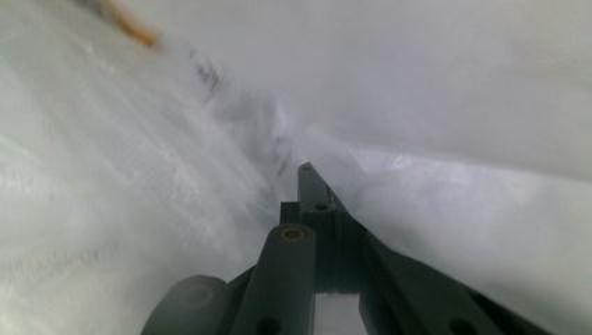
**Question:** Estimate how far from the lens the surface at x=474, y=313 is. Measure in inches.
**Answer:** Roughly 1.9 in.

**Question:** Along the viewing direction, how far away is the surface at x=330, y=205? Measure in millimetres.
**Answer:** About 83 mm from the camera.

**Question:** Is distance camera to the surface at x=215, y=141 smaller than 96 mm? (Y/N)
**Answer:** N

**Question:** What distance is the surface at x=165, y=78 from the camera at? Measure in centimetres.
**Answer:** About 15.4 cm.

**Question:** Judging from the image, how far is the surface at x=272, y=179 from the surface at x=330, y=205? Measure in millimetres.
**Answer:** Looks like 60 mm.

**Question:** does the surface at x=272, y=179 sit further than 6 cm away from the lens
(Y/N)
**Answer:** Y

